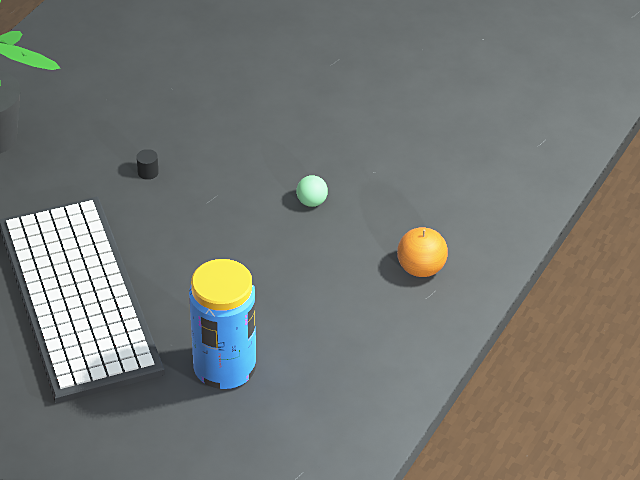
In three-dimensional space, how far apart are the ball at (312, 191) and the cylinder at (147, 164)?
0.7ft
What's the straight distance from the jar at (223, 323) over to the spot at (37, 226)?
1.2ft
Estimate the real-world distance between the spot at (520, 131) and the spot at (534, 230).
0.6ft
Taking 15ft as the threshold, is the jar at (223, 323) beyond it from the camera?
no
